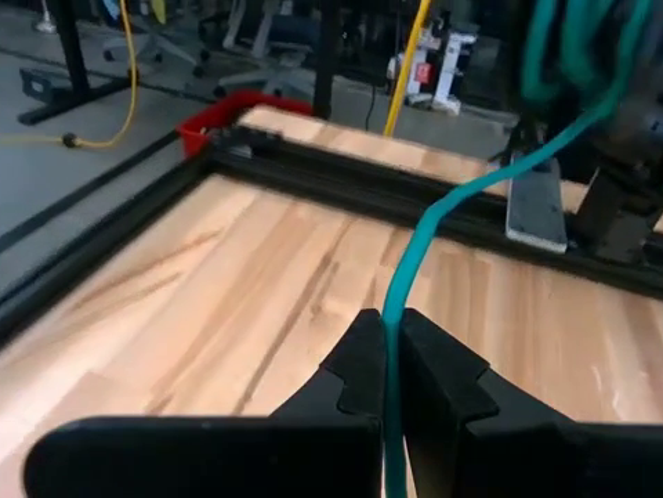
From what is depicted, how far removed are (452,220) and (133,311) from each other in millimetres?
267

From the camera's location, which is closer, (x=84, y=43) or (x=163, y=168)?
(x=163, y=168)

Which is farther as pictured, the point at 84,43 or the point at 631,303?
the point at 84,43

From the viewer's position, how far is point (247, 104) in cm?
228.3

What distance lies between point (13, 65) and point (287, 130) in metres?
3.133

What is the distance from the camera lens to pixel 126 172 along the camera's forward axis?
6.387 ft

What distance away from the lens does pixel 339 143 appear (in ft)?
1.714

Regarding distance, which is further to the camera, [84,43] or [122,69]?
[84,43]

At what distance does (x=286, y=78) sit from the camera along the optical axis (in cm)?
262.9

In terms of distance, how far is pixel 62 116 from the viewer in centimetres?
230.7

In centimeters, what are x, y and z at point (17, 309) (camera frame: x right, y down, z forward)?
(-18.9, 3.6, 26.8)

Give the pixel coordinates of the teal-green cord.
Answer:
(423, 249)

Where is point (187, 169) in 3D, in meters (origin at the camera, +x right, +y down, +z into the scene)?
(-0.134, -0.074, 0.416)

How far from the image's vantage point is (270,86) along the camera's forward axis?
8.558ft

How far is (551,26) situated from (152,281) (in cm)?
28.4

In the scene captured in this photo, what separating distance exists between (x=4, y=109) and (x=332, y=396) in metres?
2.901

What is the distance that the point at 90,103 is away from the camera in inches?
97.63

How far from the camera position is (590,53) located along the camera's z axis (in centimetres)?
12.5
